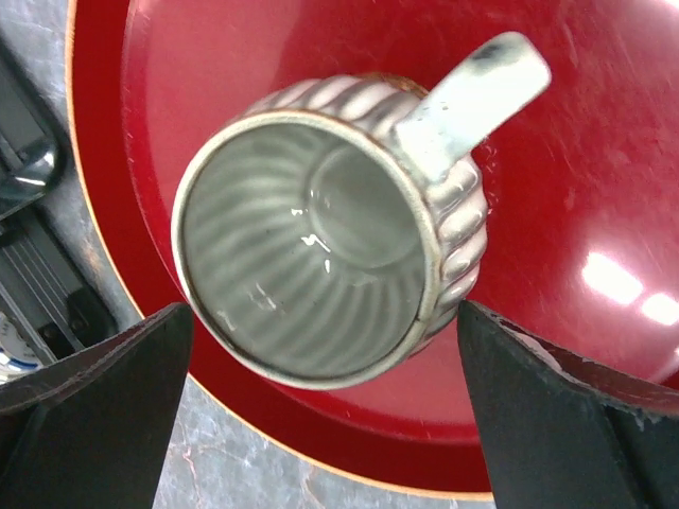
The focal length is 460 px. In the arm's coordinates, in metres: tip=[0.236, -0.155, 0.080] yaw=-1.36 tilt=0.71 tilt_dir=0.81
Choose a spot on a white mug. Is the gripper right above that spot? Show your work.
White mug: pixel (329, 214)
Going straight down, the gripper lands at: (327, 308)
Offset right in the picture ~ -0.005 m
Offset up in the picture ~ 0.029 m
Picture right, in the arm's axes = (cos(yaw), sin(yaw)) = (cos(-1.36), sin(-1.36)) = (0.209, -0.978)
Picture up, in the arm's axes = (-sin(yaw), cos(yaw)) = (0.978, 0.209)
Move = offset right * picture right + offset up * picture up = -0.005 * (0.209, -0.978) + 0.029 * (0.978, 0.209) = (0.027, 0.011) m
New position = tip + move = (0.236, -0.155) + (0.027, 0.011) = (0.263, -0.144) m
Distance to move = sqrt(0.027**2 + 0.011**2) = 0.029 m
Lined up (within 0.02 m)? 0.029 >= 0.02, so no
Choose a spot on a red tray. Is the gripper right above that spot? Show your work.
Red tray: pixel (626, 167)
Going straight down, the gripper lands at: (327, 308)
Offset right in the picture ~ 0.085 m
Offset up in the picture ~ 0.043 m
Picture right, in the arm's axes = (cos(yaw), sin(yaw)) = (cos(-1.36), sin(-1.36)) = (0.209, -0.978)
Picture up, in the arm's axes = (-sin(yaw), cos(yaw)) = (0.978, 0.209)
Move = offset right * picture right + offset up * picture up = 0.085 * (0.209, -0.978) + 0.043 * (0.978, 0.209) = (0.060, -0.074) m
New position = tip + move = (0.236, -0.155) + (0.060, -0.074) = (0.296, -0.229) m
Distance to move = sqrt(0.060**2 + (-0.074)**2) = 0.095 m
Lined up (within 0.02 m)? 0.095 >= 0.02, so no
